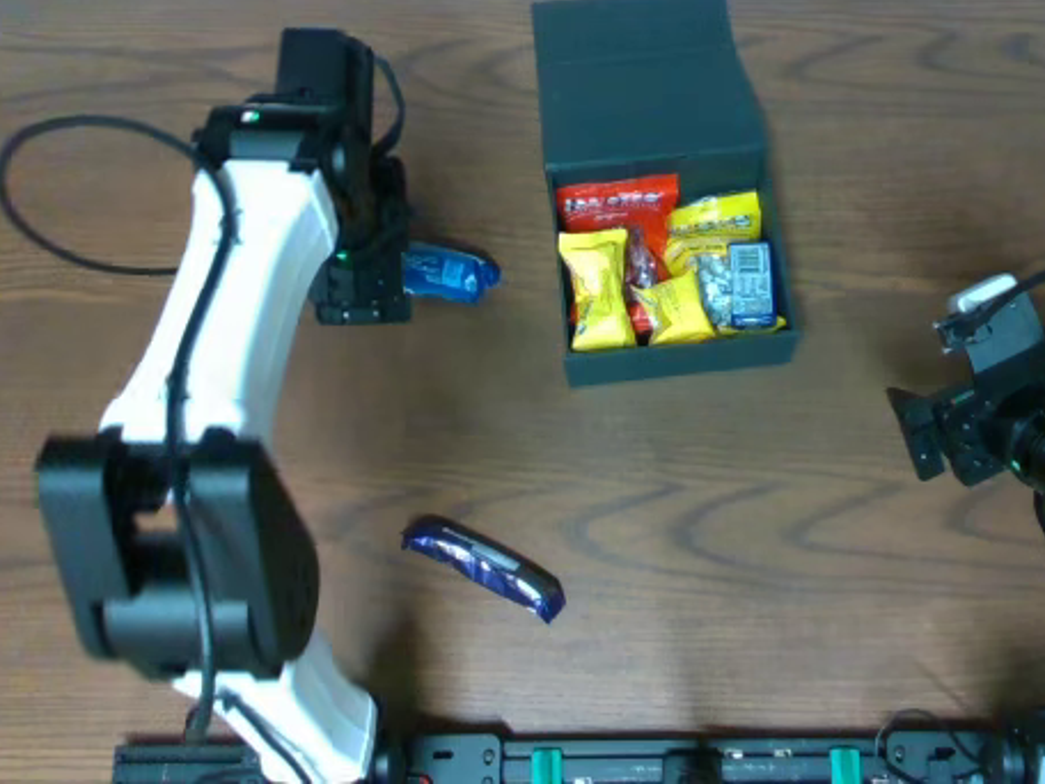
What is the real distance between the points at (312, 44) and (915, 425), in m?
0.462
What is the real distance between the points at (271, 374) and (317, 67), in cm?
22.6
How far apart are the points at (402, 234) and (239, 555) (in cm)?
36.0
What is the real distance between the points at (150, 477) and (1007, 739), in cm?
55.9
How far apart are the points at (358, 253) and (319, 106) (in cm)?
11.1
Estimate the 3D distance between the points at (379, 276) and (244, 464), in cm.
32.9
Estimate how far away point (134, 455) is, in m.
0.453
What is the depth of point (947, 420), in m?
0.699
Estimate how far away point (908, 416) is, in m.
0.714
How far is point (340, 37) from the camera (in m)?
0.650
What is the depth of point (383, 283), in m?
0.751
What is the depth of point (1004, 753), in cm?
70.0
